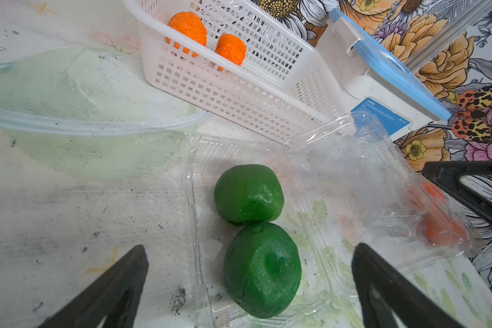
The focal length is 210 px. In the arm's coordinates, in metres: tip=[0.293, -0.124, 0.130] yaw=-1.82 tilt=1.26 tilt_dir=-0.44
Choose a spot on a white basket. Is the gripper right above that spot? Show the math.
White basket: pixel (279, 94)
Where the gripper would land: (174, 297)
Offset right in the picture ≈ 0.055 m
Offset up in the picture ≈ 0.186 m
Picture right, in the arm's axes = (cos(yaw), sin(yaw)) = (cos(-1.82), sin(-1.82)) = (-0.247, -0.969)
Picture up, in the arm's axes = (-sin(yaw), cos(yaw)) = (0.969, -0.247)
Move = offset right × picture right + offset up × picture up = 0.055 × (-0.247, -0.969) + 0.186 × (0.969, -0.247) = (0.167, -0.099) m
Goal = tip + move = (0.293, -0.124) + (0.167, -0.099) = (0.460, -0.223) m
Distance to move = √(0.167² + (-0.099)²) = 0.194 m
Lined up (within 0.02 m)? 0.194 ≥ 0.02, so no
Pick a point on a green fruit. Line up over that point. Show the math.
Green fruit: pixel (262, 263)
Where the gripper would land: (174, 297)
Offset right in the picture ≈ 0.060 m
Offset up in the picture ≈ 0.023 m
Picture right, in the arm's axes = (cos(yaw), sin(yaw)) = (cos(-1.82), sin(-1.82)) = (-0.247, -0.969)
Picture up, in the arm's axes = (-sin(yaw), cos(yaw)) = (0.969, -0.247)
Move = offset right × picture right + offset up × picture up = 0.060 × (-0.247, -0.969) + 0.023 × (0.969, -0.247) = (0.007, -0.064) m
Goal = tip + move = (0.293, -0.124) + (0.007, -0.064) = (0.300, -0.188) m
Distance to move = √(0.007² + (-0.064)²) = 0.064 m
Lined up to begin with (within 0.02 m)? 0.064 ≥ 0.02, so no
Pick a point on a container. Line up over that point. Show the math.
Container: pixel (383, 89)
Where the gripper would land: (174, 297)
Offset right in the picture ≈ 0.300 m
Offset up in the picture ≈ 0.327 m
Picture right, in the arm's axes = (cos(yaw), sin(yaw)) = (cos(-1.82), sin(-1.82)) = (-0.247, -0.969)
Picture up, in the arm's axes = (-sin(yaw), cos(yaw)) = (0.969, -0.247)
Move = offset right × picture right + offset up × picture up = 0.300 × (-0.247, -0.969) + 0.327 × (0.969, -0.247) = (0.243, -0.371) m
Goal = tip + move = (0.293, -0.124) + (0.243, -0.371) = (0.536, -0.495) m
Distance to move = √(0.243² + (-0.371)²) = 0.443 m
Lined up to begin with (within 0.02 m)? 0.443 ≥ 0.02, so no
